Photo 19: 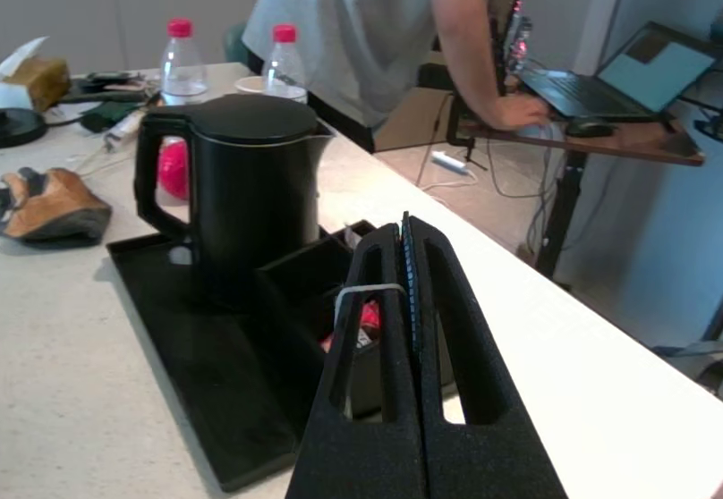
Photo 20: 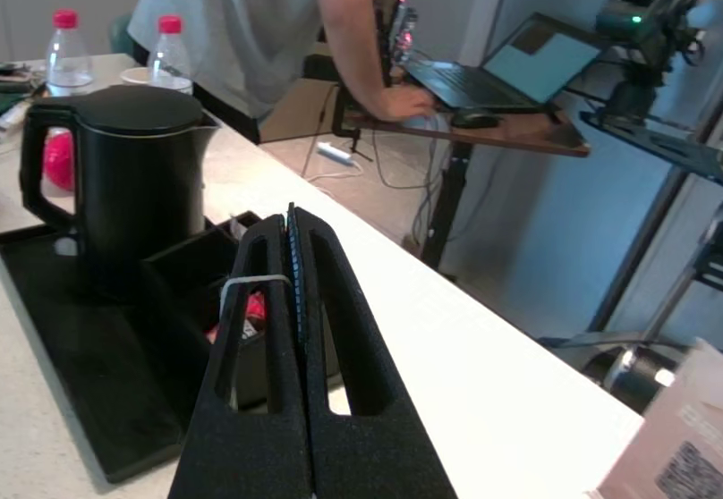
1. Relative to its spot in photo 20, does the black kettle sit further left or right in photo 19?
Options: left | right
right
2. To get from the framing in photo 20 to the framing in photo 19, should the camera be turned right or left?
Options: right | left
left
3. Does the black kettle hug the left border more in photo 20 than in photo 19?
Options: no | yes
yes
